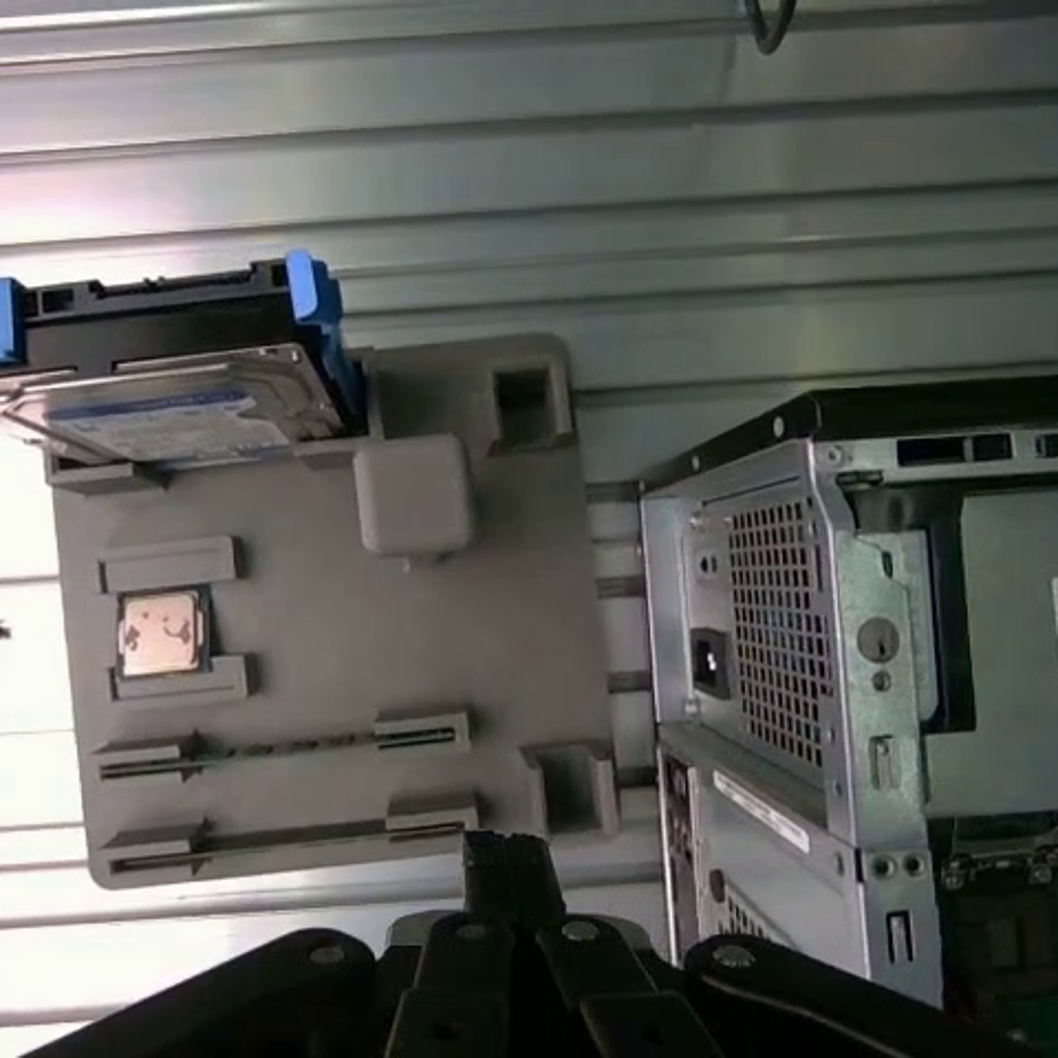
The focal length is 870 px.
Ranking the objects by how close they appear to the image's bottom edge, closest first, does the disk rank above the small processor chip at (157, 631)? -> no
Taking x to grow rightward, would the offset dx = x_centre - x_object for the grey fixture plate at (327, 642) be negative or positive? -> positive
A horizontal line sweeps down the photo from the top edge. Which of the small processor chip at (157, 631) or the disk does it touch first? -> the disk
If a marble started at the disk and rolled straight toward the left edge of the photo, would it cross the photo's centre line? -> no
